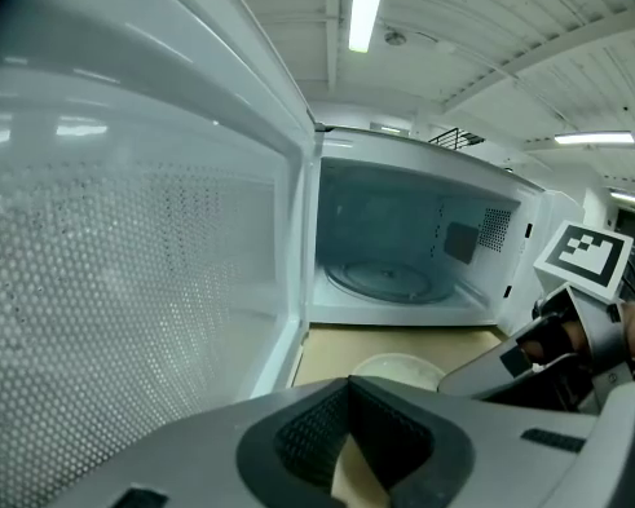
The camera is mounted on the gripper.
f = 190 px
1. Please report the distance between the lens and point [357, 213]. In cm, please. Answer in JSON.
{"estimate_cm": 48.2}
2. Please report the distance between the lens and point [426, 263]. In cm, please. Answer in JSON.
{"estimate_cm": 44.7}
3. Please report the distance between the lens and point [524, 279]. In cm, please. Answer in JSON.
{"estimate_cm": 20.6}
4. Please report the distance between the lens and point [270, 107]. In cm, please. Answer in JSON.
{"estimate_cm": 9.4}
